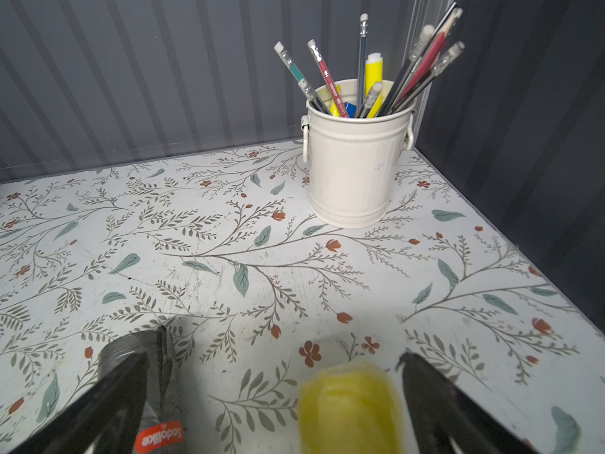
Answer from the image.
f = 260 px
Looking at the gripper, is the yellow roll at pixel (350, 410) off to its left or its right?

right

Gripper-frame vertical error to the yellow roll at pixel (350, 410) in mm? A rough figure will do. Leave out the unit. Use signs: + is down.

53

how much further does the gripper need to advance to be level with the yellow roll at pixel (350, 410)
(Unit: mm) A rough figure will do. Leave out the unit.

16

